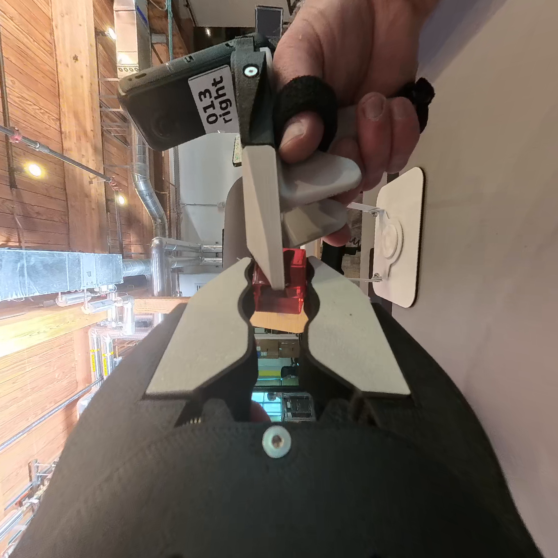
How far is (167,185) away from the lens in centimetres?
391.4

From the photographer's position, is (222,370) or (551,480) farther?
(551,480)

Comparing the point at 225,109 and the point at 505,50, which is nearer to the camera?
the point at 225,109

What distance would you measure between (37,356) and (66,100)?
2.83 metres

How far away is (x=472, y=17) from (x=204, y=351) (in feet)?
1.46

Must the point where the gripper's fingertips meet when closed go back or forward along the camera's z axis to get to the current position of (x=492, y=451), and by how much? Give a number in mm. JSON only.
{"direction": "back", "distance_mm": 92}

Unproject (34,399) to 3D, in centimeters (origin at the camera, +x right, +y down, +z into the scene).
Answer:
(-251.8, 124.5, 241.4)

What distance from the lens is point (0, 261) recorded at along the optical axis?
4.581ft

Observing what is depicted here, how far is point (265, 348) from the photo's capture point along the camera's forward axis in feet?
16.27

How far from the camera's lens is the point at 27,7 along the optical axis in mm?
2318

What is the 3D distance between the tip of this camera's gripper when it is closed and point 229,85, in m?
0.14

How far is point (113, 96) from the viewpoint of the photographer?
3266 millimetres

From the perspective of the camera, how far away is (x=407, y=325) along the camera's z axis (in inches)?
15.52

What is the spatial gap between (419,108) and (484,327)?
0.23 meters

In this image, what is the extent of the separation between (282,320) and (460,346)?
0.26 metres

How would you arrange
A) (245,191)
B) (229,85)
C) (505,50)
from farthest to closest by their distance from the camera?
(505,50) → (229,85) → (245,191)

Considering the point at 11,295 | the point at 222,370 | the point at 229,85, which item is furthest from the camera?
the point at 11,295

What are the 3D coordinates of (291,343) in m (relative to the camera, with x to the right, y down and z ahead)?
(0.263, 1.346, 4.875)

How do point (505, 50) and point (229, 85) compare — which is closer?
point (229, 85)

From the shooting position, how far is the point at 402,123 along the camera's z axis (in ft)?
0.45

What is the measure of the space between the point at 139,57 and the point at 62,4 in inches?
31.07

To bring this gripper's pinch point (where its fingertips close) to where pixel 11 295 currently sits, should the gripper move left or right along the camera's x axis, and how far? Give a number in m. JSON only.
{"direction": "left", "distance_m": 1.665}

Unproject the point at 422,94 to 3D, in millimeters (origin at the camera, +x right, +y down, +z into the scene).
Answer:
(89, -116, 146)

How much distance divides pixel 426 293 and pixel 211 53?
366 millimetres

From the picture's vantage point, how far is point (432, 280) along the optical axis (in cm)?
33.3

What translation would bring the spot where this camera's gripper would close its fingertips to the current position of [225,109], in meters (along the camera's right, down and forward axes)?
(-0.042, -0.120, 0.037)

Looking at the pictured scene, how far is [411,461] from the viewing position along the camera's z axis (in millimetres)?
46
